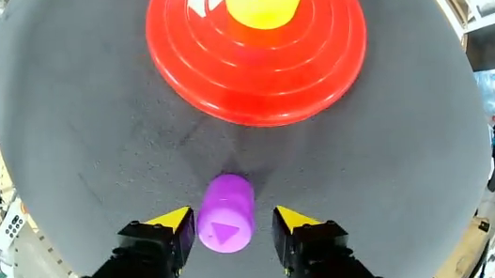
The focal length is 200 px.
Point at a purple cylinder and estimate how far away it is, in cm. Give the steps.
Pixel: (224, 202)
Endpoints: (198, 213), (254, 213)
Span in pixels = 254 − 198 = 56 px
True span ≈ 3.1 cm
Depth = focal length × true span ÷ span in pixels = 200 × 3.1 ÷ 56 = 11.1 cm
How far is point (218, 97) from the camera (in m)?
0.120
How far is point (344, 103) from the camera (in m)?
0.139
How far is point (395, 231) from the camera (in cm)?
14.8
